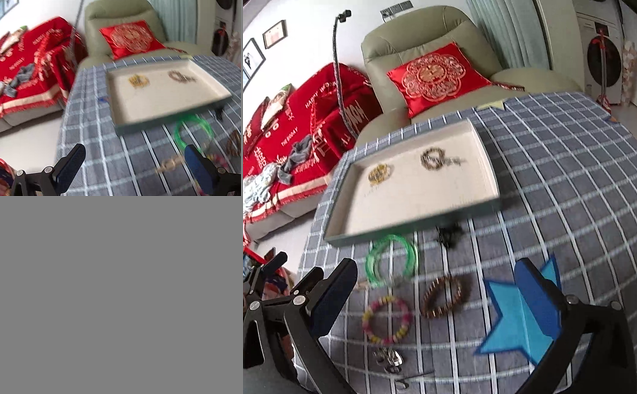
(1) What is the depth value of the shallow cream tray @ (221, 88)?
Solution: Maybe 22.9 cm.
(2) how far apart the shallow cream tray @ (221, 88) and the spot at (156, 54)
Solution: Somewhere around 58.1 cm.
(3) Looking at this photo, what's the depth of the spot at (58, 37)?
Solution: It's about 90.2 cm away.
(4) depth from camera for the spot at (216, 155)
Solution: Approximately 12.7 cm.
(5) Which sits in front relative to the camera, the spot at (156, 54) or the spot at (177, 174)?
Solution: The spot at (177, 174), it seems.
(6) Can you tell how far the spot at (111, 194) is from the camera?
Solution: Roughly 12.4 cm from the viewpoint.
